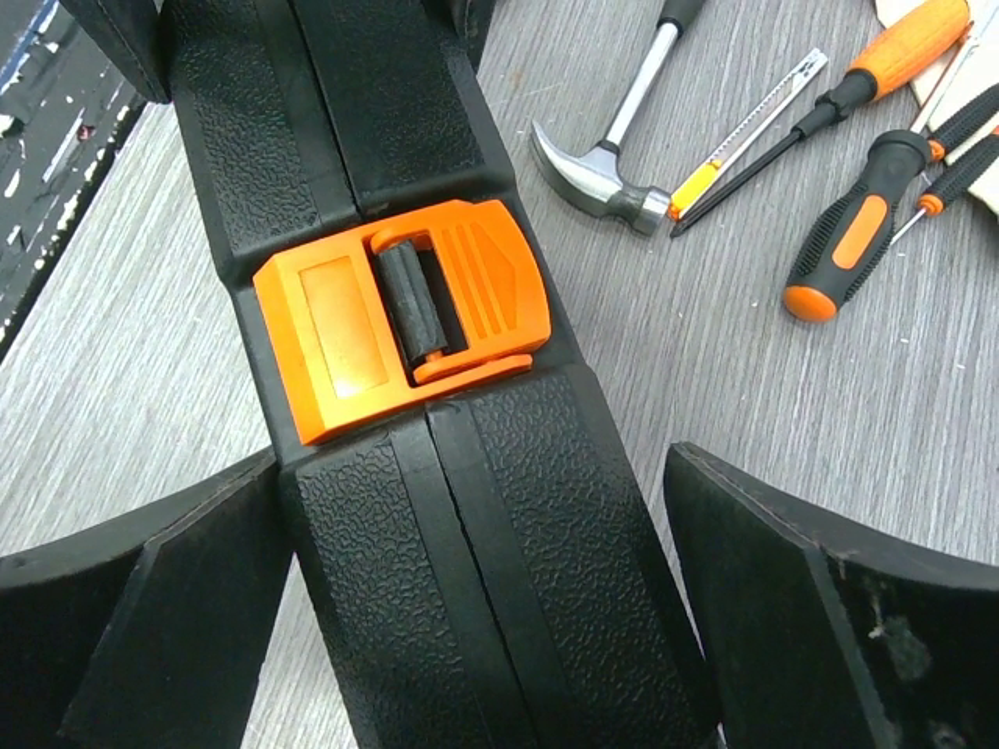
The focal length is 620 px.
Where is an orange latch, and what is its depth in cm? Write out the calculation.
Location: (345, 375)
Edge pixels: (275, 355), (537, 268)
Size in the image = sqrt((537 - 275)^2 + (355 - 268)^2) = 276 px
Physical size: about 5.3 cm
Depth = focal length * physical size / size in the image = 620 * 5.3 / 276 = 11.9 cm
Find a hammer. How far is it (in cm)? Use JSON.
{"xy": [587, 180], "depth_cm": 27.4}
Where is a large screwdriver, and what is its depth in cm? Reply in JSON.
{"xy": [927, 31], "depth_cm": 29.0}
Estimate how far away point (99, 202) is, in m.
0.280
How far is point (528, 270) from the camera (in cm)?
11.9
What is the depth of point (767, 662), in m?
0.094
